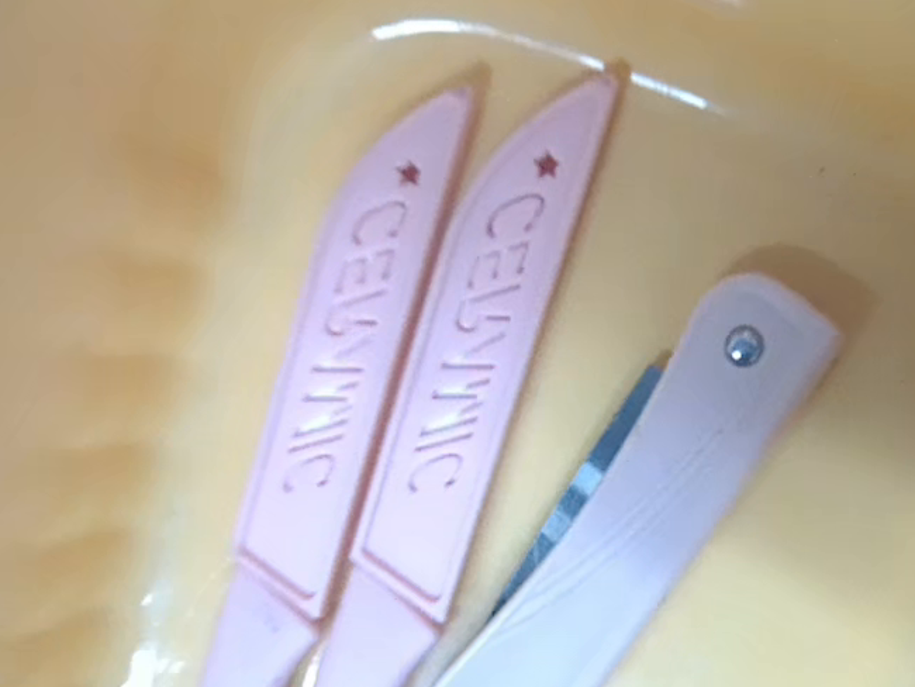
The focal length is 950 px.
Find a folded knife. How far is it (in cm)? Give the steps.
Position in the image: (634, 531)
Endpoints: (576, 515), (676, 586)
Span in pixels = √((676 − 576)² + (586 − 515)²) = 123 px
True span ≈ 1.9 cm
Depth = focal length × true span ÷ span in pixels = 950 × 1.9 ÷ 123 = 14.7 cm
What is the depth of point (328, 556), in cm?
16.4
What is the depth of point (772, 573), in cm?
15.9
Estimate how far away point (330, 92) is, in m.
0.15
